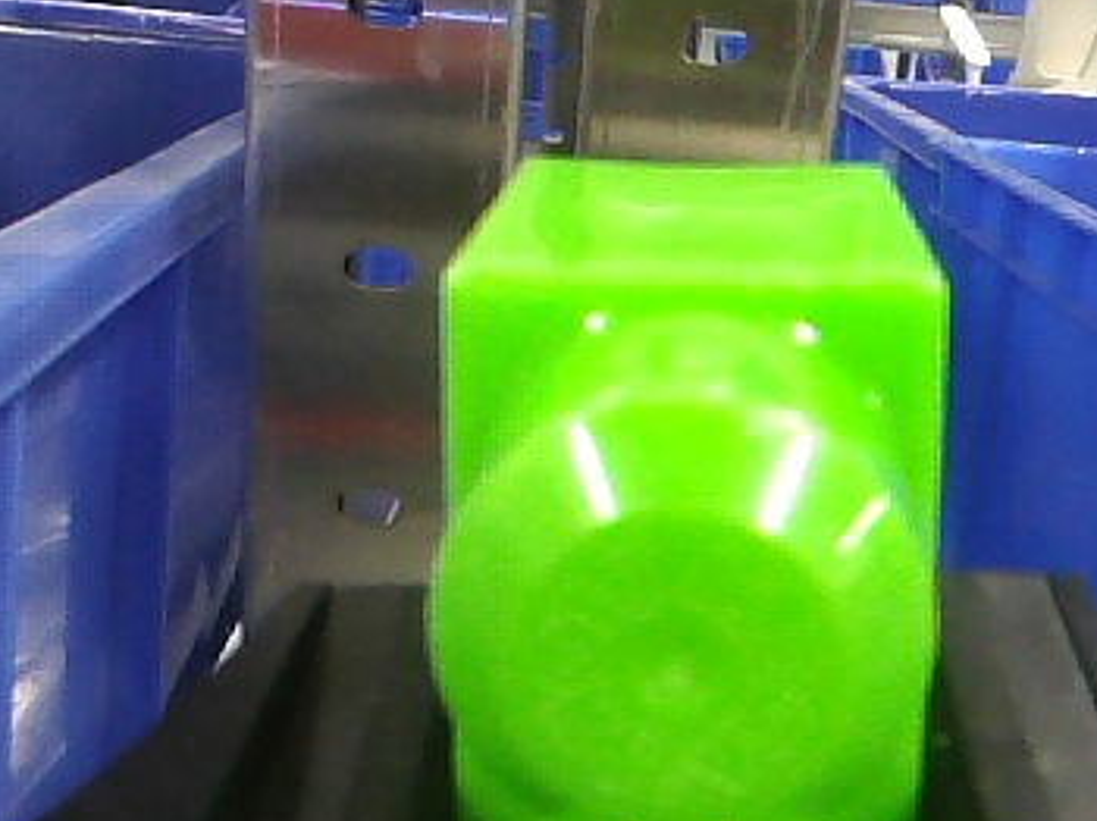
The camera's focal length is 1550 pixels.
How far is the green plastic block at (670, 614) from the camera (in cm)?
9.0
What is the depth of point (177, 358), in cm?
32.6
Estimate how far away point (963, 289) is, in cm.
55.2
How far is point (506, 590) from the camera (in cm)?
8.7
